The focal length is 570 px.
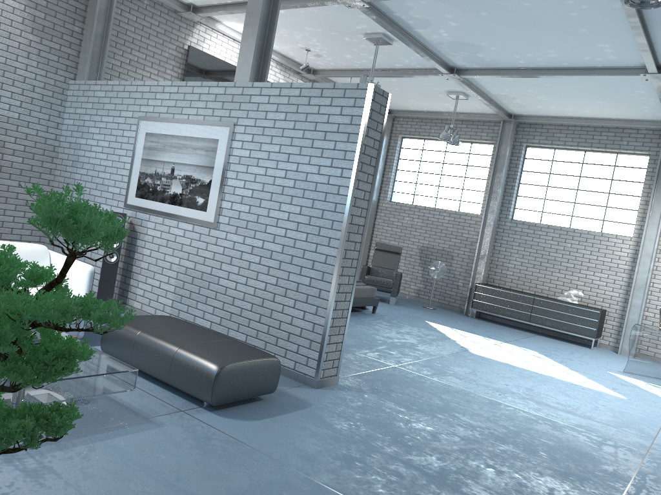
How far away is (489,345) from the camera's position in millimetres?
8281

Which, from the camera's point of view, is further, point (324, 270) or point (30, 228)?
point (30, 228)

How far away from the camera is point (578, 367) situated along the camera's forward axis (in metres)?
7.83

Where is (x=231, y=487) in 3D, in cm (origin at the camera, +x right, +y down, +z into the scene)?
(-48, 118, 280)

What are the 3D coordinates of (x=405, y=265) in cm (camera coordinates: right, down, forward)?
(164, 39, 1245)

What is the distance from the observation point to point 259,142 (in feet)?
17.1

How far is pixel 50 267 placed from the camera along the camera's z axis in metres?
1.52

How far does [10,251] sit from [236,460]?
1.99 metres

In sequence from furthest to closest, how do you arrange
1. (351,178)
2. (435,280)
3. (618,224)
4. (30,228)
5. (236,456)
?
(435,280)
(618,224)
(30,228)
(351,178)
(236,456)

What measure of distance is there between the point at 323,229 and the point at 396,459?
1.94m

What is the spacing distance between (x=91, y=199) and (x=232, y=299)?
2.59 m

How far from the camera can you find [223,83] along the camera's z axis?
554 centimetres

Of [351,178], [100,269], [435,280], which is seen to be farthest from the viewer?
[435,280]

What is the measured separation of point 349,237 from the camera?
4673 millimetres

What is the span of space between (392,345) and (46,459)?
4754 millimetres

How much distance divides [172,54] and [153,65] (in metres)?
0.36

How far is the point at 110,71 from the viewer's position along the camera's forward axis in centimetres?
755

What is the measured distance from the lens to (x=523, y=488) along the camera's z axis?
3423mm

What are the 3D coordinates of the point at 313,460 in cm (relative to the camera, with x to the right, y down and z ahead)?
(-10, 122, 328)

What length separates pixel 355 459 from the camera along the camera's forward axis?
3.40 metres

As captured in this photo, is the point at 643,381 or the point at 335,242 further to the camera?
the point at 643,381

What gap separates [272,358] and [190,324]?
878mm

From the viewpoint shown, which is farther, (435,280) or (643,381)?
(435,280)
